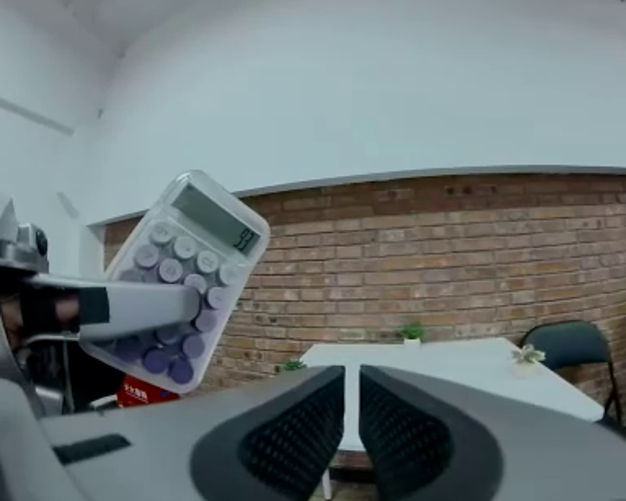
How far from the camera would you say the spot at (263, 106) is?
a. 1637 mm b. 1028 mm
b. 1028 mm
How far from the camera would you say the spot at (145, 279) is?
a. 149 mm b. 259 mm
a. 149 mm
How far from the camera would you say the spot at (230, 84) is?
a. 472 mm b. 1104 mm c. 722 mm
b. 1104 mm
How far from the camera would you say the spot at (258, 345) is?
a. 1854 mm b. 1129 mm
b. 1129 mm
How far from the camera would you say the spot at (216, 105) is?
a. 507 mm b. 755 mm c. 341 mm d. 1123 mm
d. 1123 mm
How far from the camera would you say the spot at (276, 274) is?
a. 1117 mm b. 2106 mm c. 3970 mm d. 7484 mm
a. 1117 mm
